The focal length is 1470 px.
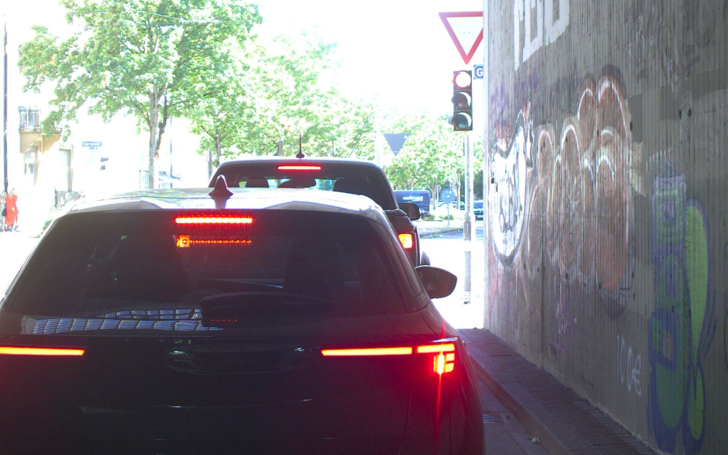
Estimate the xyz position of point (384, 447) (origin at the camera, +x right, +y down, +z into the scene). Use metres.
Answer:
(0.06, 0.65, 4.36)

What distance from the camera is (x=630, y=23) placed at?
900 cm

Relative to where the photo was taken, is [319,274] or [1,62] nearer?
[319,274]

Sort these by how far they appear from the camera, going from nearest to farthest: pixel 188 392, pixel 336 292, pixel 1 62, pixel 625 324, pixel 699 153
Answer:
1. pixel 188 392
2. pixel 336 292
3. pixel 699 153
4. pixel 625 324
5. pixel 1 62

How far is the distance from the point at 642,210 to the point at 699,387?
5.14 ft

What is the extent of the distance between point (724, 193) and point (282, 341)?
3199 mm

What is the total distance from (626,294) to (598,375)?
1.00 metres

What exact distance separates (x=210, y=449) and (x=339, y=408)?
395 millimetres

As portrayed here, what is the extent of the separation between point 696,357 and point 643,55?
1994 mm

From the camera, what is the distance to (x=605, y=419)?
951cm

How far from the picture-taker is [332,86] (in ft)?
255

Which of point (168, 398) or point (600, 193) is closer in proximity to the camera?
point (168, 398)

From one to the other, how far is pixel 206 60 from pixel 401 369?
56.4 metres

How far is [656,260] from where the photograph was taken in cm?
826

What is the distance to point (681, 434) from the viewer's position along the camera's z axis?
7734 mm

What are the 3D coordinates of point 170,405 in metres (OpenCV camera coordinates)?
(-0.57, 0.52, 4.35)

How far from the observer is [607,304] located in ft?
32.0

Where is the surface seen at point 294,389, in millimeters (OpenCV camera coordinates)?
(-204, 472, 4304)

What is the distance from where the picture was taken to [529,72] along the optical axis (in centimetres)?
1342

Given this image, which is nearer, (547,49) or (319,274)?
(319,274)

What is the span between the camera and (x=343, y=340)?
4436 mm

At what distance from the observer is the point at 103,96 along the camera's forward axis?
58.1 meters

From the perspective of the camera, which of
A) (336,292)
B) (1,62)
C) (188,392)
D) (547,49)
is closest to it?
(188,392)
